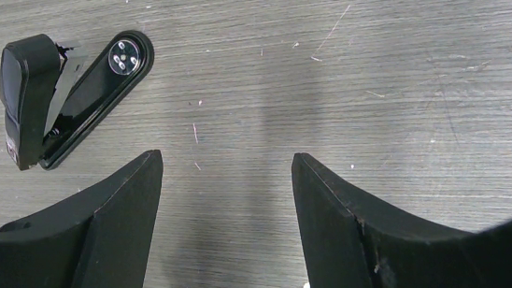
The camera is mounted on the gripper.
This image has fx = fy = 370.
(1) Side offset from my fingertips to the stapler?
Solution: About 13.3 cm to the left.
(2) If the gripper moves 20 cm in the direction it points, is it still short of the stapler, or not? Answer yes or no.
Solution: no
